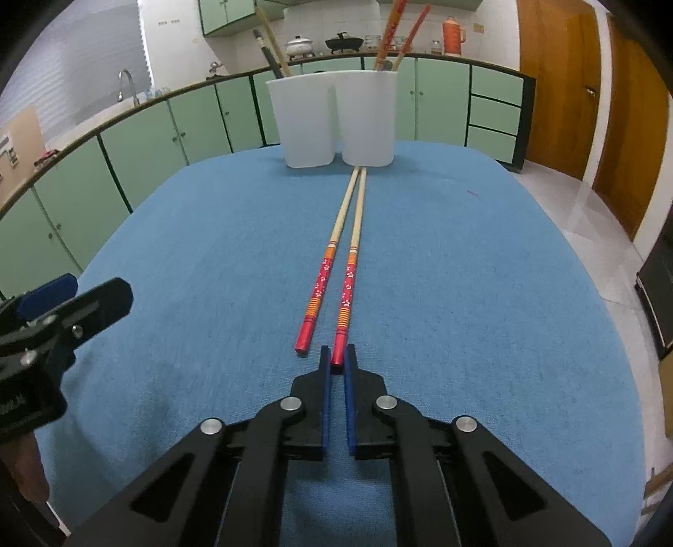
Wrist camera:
Q1. is the camera less than 8.3 cm away from the blue tablecloth @ 210,261
A1. no

Q2. is the camera less than 33 cm away from the white two-part utensil holder @ 306,120
A2. yes

Q3. is the camera less than 70 cm away from point 409,124
A3. no

Q4. is the camera less than 30 cm away from point 242,313
A4. yes

Q5. is the camera less than 20 cm away from point 188,372
A5. yes

